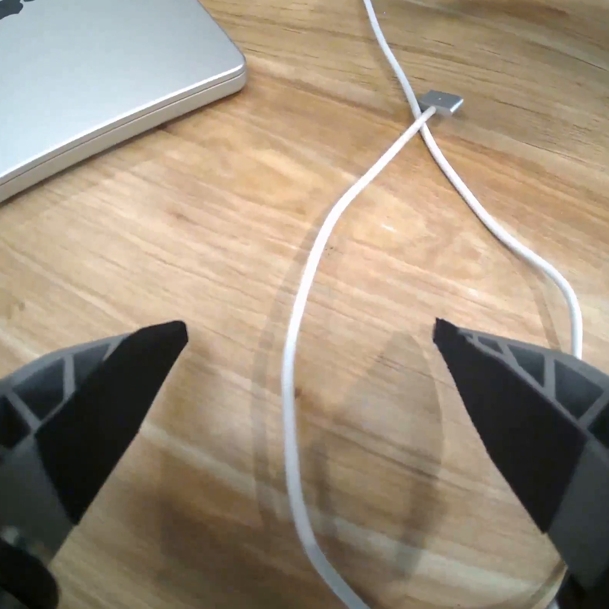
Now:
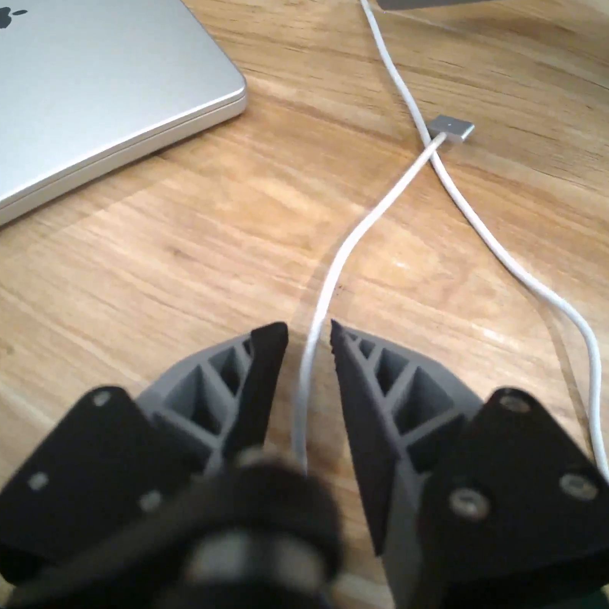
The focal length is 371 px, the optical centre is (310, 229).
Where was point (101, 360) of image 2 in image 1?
[107, 314]
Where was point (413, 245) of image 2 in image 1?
[401, 210]
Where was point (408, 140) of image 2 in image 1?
[400, 113]
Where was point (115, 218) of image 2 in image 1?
[122, 186]
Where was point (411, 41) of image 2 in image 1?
[404, 22]
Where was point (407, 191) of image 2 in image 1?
[397, 161]
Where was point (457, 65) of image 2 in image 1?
[449, 44]
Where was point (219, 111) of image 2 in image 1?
[219, 87]
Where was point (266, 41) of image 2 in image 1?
[265, 23]
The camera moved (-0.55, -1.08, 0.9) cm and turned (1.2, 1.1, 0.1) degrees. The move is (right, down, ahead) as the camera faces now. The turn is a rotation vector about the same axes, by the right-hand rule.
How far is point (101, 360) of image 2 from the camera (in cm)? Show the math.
Match in image 1: (107, 314)
Lens distortion: too large to triangulate
Estimated depth ≈ 11.8 cm
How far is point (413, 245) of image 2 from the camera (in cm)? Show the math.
Match in image 1: (401, 210)
Lens distortion: small
With the camera's turn undone = (401, 210) rotated by (-1.2, -1.1, -0.1) degrees = (393, 218)
Disparity in y = 218 - 245 = -27 px
Pixels from centre = 218 - 229 = -11 px
Depth = (focal length · move down - pixels from centre · move ahead) / disparity = (371 · (-1.08) - (-11) · 0.9) / (-27) = (-400.68 - (-9.9)) / (-27) = -390.78 / (-27) = 14.5 cm
